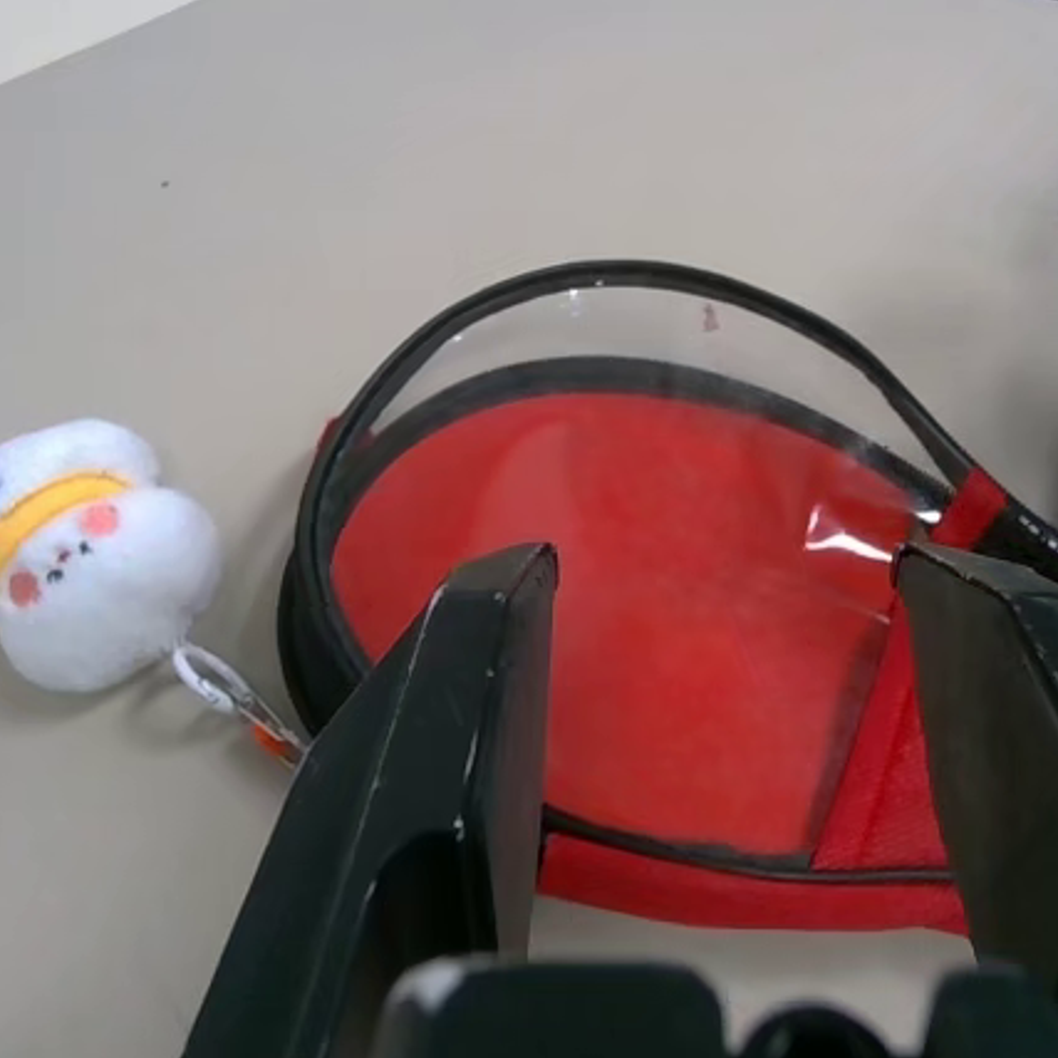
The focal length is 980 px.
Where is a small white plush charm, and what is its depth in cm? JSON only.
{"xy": [92, 563], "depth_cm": 20.2}
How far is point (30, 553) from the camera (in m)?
0.20
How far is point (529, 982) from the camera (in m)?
0.06
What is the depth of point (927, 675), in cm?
9.5
